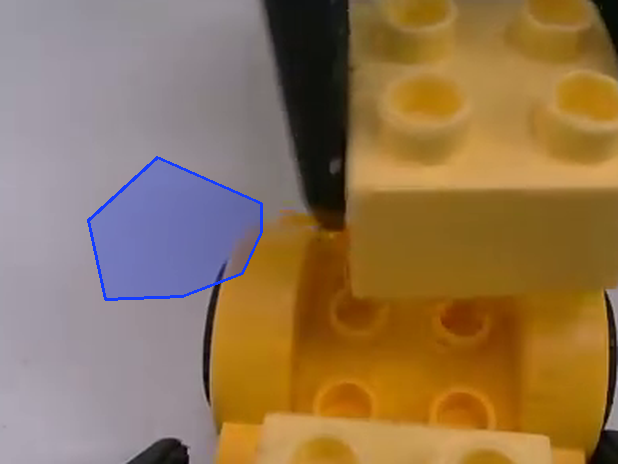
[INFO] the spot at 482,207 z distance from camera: 6.2 cm
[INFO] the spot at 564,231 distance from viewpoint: 6.3 cm
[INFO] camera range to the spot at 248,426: 8.7 cm
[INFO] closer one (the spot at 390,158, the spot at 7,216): the spot at 390,158
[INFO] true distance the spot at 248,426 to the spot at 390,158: 4.5 cm
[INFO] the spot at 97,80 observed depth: 17.9 cm
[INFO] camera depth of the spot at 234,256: 9.3 cm
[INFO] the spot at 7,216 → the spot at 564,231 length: 12.6 cm
